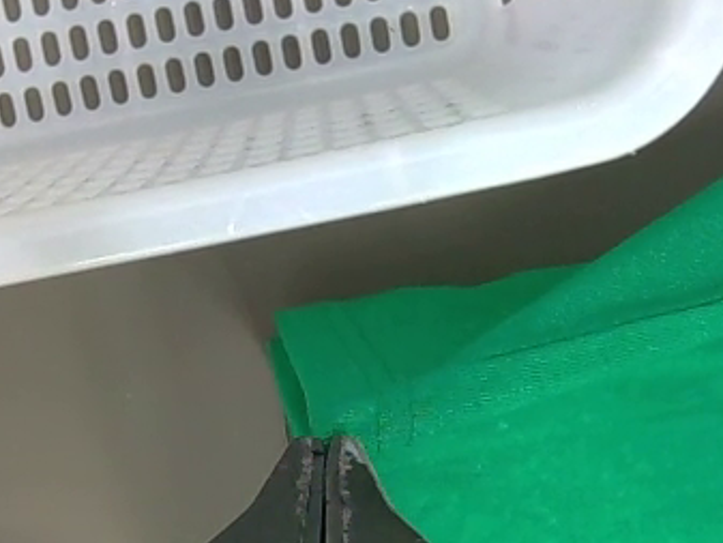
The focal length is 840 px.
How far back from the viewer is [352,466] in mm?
125

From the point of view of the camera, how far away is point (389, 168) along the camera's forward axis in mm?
178

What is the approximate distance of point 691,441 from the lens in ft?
0.932

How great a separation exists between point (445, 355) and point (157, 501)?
115mm

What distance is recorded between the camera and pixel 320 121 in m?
0.236

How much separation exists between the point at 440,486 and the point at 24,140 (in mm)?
180

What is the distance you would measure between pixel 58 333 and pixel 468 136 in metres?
0.171

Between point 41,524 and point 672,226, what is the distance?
23.6 centimetres

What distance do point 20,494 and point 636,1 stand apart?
0.248 metres

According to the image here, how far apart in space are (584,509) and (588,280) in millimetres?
83

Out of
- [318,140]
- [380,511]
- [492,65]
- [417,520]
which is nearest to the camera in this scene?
[380,511]

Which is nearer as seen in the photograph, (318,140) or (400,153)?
(400,153)

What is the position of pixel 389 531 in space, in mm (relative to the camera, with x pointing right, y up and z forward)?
(3, -31, 97)

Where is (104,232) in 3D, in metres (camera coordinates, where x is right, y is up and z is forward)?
(-0.055, 0.008, 0.179)

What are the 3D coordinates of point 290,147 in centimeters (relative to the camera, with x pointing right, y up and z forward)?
(-1.7, 2.9, 20.4)

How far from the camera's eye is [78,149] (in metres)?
0.274

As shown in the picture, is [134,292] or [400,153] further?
[134,292]

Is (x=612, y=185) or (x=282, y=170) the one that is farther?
(x=612, y=185)

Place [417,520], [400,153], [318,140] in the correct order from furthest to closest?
[417,520], [318,140], [400,153]

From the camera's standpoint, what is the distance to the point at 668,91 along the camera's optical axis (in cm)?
17.7

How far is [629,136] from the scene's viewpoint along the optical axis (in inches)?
7.02

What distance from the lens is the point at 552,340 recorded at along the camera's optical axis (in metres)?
0.261

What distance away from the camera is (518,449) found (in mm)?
280
